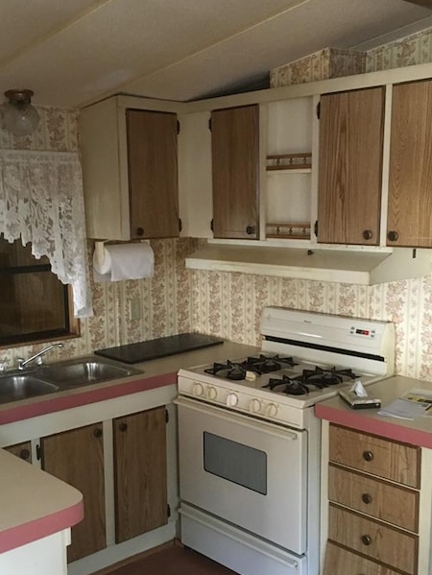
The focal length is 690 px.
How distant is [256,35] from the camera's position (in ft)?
9.36

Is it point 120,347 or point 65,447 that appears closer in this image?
point 65,447

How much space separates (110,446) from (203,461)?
1.44 feet

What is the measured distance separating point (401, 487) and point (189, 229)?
172 cm

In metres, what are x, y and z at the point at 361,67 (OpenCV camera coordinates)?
(0.66, -1.00, 3.19)

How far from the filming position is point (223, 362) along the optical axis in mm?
3389

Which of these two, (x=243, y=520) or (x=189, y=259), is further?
(x=189, y=259)

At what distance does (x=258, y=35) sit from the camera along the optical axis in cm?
285

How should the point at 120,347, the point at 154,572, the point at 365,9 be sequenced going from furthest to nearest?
the point at 120,347
the point at 154,572
the point at 365,9

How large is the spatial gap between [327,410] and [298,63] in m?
1.58

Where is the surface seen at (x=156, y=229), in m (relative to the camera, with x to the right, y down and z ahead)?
(-0.30, -0.29, 3.50)

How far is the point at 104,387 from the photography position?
3.01 metres

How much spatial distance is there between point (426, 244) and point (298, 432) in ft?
2.93

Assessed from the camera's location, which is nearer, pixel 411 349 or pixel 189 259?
pixel 411 349

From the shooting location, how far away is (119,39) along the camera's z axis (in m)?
2.67

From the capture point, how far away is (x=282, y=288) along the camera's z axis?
11.7 feet

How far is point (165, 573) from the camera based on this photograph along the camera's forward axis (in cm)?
315

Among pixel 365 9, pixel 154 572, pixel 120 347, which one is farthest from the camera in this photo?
pixel 120 347

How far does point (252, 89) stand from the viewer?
11.7 feet

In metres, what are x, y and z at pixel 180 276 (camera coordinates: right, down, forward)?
(-0.21, -0.06, 4.03)

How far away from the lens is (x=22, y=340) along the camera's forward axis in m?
3.41

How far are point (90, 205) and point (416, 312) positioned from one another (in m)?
1.68

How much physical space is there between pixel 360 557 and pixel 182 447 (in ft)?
3.25
